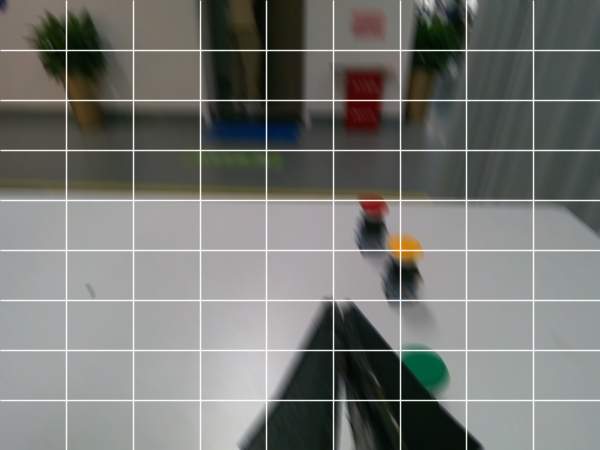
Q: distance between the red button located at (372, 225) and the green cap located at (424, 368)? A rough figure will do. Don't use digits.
twenty-six centimetres
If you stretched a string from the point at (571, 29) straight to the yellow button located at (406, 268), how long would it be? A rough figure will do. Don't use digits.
one hundred eight centimetres
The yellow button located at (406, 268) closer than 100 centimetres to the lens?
yep
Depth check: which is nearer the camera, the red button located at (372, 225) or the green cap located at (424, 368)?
the green cap
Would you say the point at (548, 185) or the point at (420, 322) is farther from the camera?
the point at (548, 185)
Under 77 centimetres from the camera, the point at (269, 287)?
yep
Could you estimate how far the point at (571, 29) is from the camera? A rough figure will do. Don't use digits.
one hundred five centimetres
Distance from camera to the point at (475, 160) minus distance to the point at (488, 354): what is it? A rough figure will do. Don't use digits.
one hundred twenty-two centimetres
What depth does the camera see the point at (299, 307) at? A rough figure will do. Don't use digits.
forty-five centimetres
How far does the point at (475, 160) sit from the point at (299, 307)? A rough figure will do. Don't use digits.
one hundred forty-five centimetres
